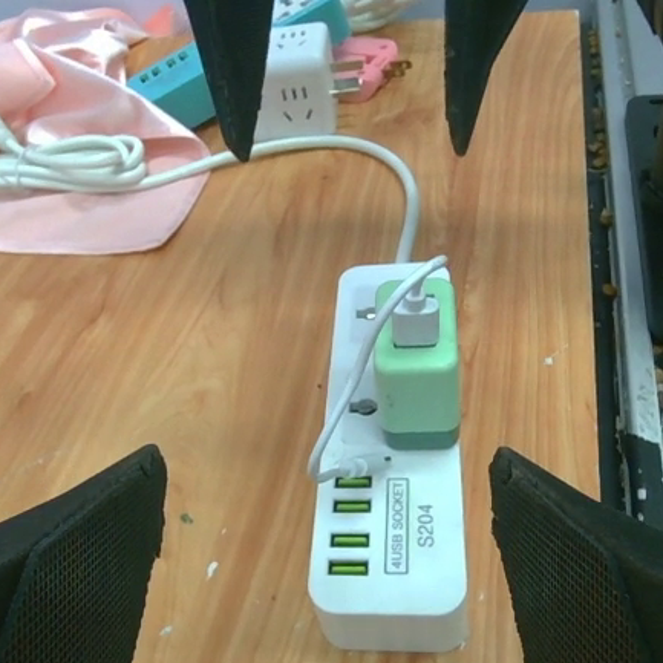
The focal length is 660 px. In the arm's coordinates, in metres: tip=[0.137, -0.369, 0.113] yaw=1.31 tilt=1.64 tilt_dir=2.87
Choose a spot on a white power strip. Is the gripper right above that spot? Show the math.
White power strip: at (386, 565)
Where the gripper would land: (366, 594)
Gap right in the image ≈ 0.006 m
Gap up in the image ≈ 0.008 m
Image right, in the arm's axes = (cos(yaw), sin(yaw)) = (cos(1.31), sin(1.31)) = (0.258, 0.966)
Image up, in the arm's axes = (-sin(yaw), cos(yaw)) = (-0.966, 0.258)
Move = gap right × image right + gap up × image up = 0.006 × (0.258, 0.966) + 0.008 × (-0.966, 0.258) = (-0.006, 0.008) m
Goal = tip + move = (0.137, -0.369) + (-0.006, 0.008) = (0.131, -0.361) m
Length of the move = √((-0.006)² + 0.008²) = 0.010 m
Lined up (within 0.02 m)? 0.010 < 0.02, so yes
